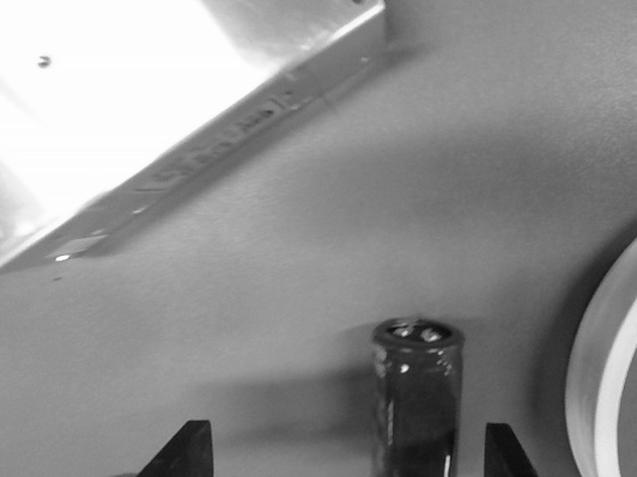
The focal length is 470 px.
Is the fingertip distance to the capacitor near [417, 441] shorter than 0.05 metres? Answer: Yep
